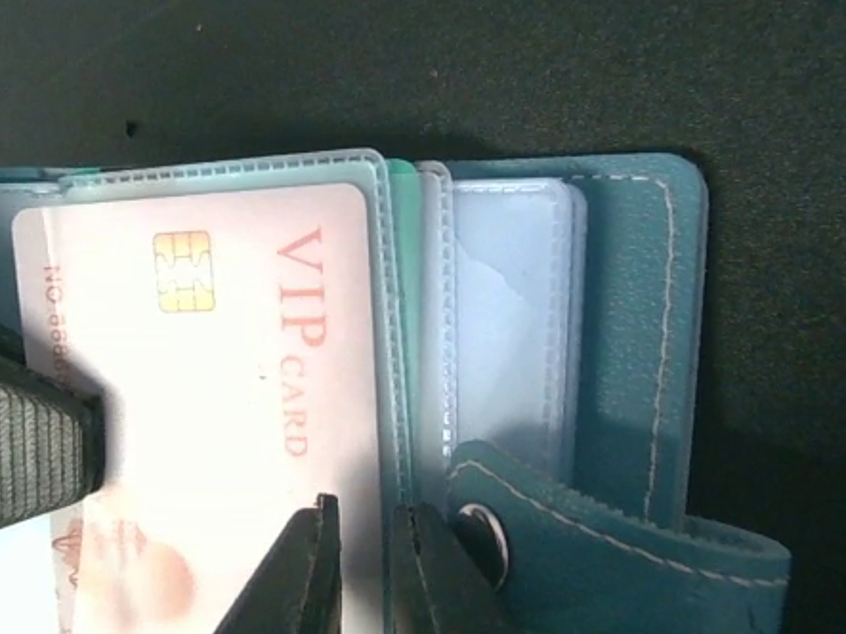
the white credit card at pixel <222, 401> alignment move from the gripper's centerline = 0.020 m to the left, then 0.012 m up
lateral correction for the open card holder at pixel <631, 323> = 0.030 m to the right
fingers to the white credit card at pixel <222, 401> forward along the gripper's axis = 0.014 m
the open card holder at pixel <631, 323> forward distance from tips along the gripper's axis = 0.005 m
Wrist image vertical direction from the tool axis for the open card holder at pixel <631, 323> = up
